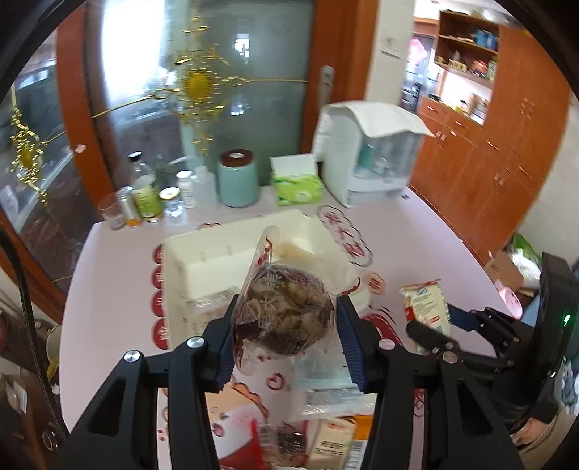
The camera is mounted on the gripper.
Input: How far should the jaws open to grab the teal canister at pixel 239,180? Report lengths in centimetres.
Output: 10.7 centimetres
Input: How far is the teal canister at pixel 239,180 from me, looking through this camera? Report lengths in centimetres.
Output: 53.5 centimetres
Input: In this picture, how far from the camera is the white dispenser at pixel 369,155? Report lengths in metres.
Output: 0.520 metres
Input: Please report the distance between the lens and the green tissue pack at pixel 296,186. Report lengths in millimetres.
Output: 582 millimetres
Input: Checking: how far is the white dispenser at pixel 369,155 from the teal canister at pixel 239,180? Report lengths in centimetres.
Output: 34.2 centimetres
